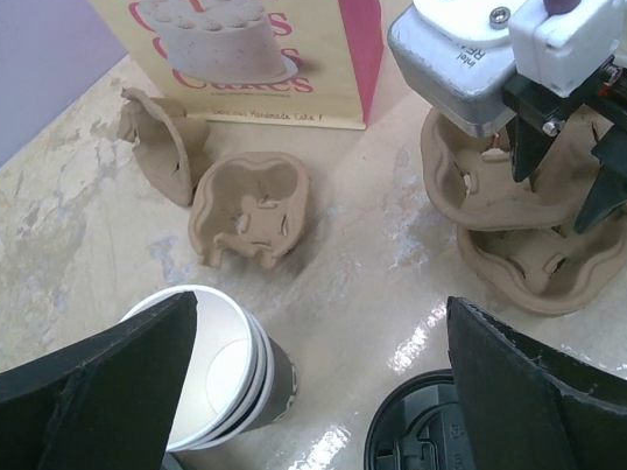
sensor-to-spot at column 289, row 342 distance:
0.384 m
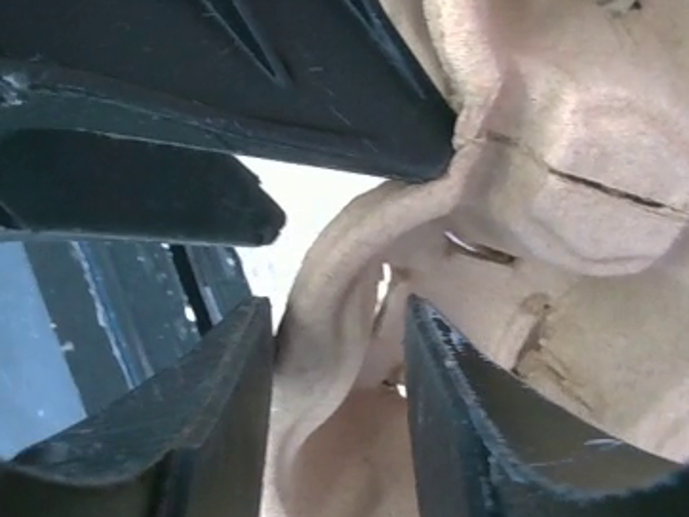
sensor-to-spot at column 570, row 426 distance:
0.084 m
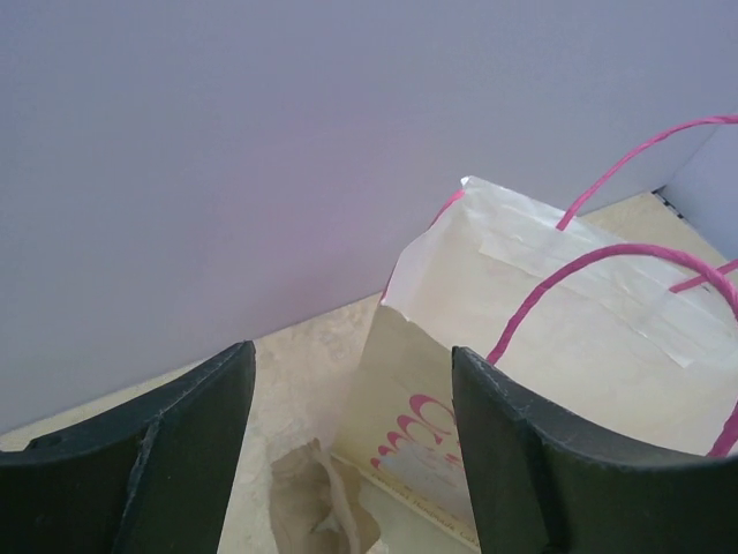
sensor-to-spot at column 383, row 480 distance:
0.398 m
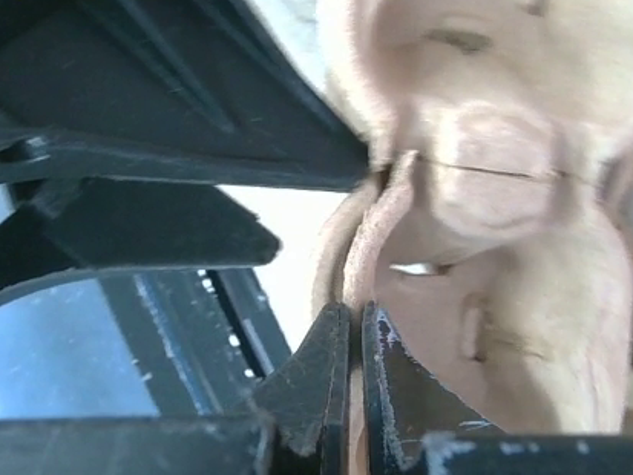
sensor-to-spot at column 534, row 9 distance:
0.176 m
